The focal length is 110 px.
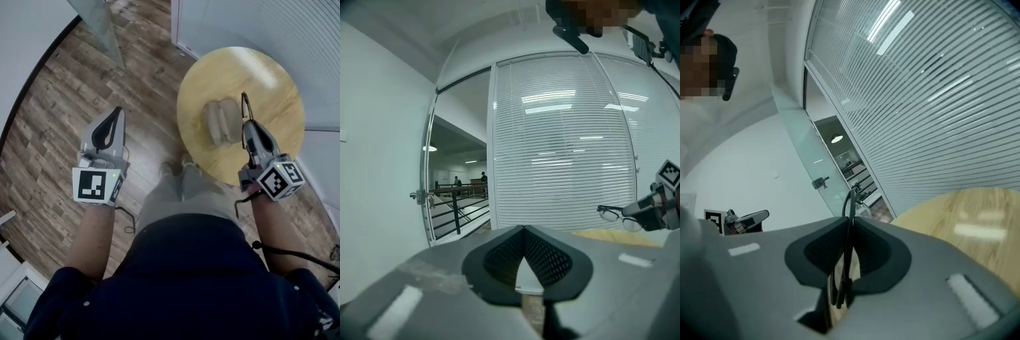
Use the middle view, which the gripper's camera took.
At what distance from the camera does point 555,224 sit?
2.212ft

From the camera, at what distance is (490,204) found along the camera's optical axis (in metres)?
0.80

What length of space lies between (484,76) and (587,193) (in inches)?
88.06

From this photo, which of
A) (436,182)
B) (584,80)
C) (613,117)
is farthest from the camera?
(436,182)

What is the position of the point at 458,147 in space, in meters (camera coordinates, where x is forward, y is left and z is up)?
(4.746, 2.396, 1.019)

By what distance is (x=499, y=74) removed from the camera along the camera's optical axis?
0.89 m

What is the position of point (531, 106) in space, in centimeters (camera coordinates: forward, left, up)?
(77.5, -16.5, 51.1)

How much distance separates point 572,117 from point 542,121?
0.23 metres

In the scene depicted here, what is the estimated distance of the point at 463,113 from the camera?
2.01m

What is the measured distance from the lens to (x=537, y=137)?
0.75 meters

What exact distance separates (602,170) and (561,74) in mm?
907

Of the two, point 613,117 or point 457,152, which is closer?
point 613,117

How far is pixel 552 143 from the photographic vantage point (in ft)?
2.35

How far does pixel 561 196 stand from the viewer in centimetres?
67.9

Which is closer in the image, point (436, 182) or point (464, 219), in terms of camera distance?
point (464, 219)

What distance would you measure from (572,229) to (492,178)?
692 mm

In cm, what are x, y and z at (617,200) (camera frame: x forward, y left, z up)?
(54.7, -76.0, -22.6)

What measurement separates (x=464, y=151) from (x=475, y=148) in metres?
0.56

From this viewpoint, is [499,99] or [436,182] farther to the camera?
[436,182]

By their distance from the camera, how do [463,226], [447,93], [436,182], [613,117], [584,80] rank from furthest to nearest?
[436,182] → [463,226] → [447,93] → [584,80] → [613,117]

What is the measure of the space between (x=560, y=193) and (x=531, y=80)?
3.241ft

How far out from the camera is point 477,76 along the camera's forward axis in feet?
3.37

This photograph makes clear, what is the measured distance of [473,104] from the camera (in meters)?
2.25
